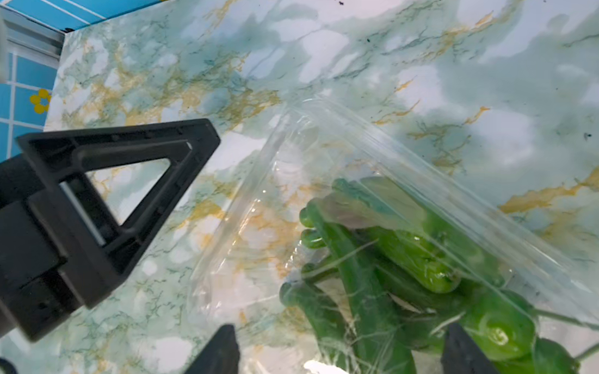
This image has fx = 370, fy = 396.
Seen from the camera, pixel (x=381, y=83) lies at a depth of 231mm.
A straight line from pixel (x=113, y=153) to pixel (x=397, y=78) would be 166mm long.
Seen from the camera, pixel (x=113, y=153) lies at a depth of 178mm.
